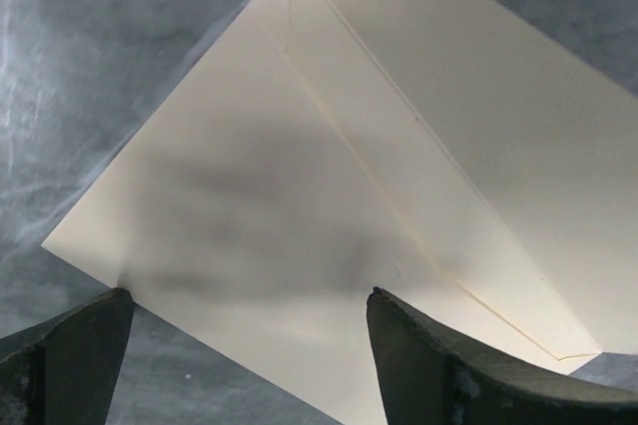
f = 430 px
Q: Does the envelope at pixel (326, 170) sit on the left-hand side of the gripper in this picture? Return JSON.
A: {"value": false}
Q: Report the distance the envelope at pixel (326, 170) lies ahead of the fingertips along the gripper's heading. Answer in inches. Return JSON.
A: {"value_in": 0.9}
